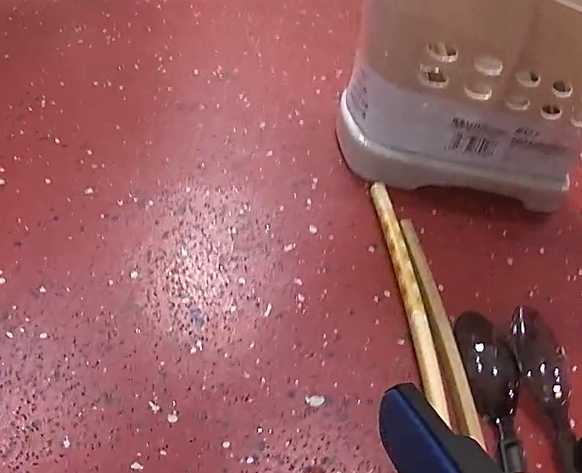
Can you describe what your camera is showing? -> A plastic holder with holes in its side stands on a speckled surface, with two wooden sticks and two dark spoons lying near it and a dark blue object at the bottom edge.
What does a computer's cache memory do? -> It keeps frequently used data close to the processor so that it can be reached quickly.
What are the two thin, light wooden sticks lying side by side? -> A pair of chopsticks
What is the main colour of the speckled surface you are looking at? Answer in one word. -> Red
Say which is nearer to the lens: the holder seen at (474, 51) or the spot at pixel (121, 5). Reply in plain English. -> I'd say the holder seen at (474, 51).
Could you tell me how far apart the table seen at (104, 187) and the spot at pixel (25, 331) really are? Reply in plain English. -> Close to 8.9 centimeters.
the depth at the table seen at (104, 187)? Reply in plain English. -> Around 22.0 centimeters.
